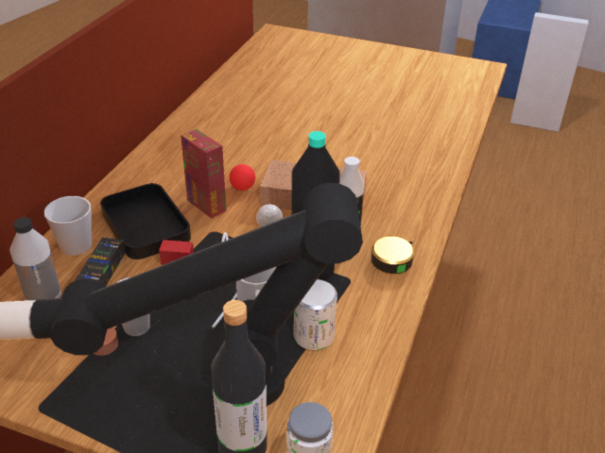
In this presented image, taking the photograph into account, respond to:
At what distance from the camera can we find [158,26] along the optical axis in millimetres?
1864

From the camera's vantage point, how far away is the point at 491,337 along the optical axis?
2.266m

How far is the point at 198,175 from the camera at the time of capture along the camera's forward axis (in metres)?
1.534

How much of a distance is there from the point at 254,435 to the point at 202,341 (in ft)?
0.915

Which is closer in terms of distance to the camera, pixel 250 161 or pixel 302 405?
pixel 302 405

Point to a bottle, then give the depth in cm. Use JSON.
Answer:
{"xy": [239, 387], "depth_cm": 97.8}

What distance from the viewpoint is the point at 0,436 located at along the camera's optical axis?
5.341ft

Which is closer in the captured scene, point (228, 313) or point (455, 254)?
point (228, 313)

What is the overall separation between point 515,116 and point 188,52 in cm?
179.4

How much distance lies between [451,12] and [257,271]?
224.5 centimetres

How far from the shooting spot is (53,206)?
145.8 cm

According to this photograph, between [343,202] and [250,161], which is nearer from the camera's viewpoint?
[343,202]

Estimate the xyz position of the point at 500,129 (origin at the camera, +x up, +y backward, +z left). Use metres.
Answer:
(0.441, -3.271, -0.901)

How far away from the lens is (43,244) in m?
1.286

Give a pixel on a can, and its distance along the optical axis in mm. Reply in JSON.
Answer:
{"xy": [316, 317], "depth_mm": 1223}

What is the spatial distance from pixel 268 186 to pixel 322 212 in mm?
628

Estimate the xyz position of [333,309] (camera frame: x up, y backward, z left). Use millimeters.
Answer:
(-142, -1233, -53)

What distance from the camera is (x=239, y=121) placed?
1906mm

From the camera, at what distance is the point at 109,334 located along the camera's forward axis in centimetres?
126.8
